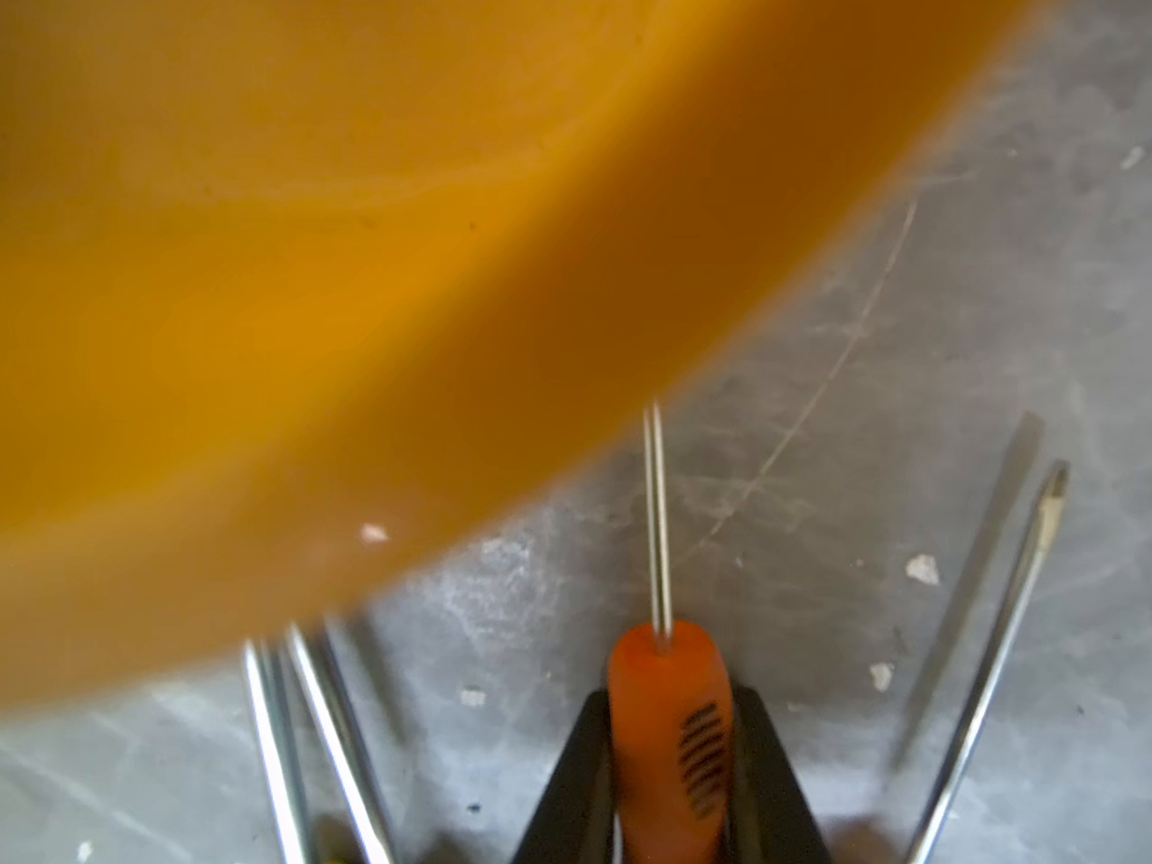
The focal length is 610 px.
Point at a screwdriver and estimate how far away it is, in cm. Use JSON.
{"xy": [670, 690], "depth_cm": 8.5}
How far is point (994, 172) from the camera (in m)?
0.078
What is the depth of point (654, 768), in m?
0.083
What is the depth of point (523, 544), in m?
0.093
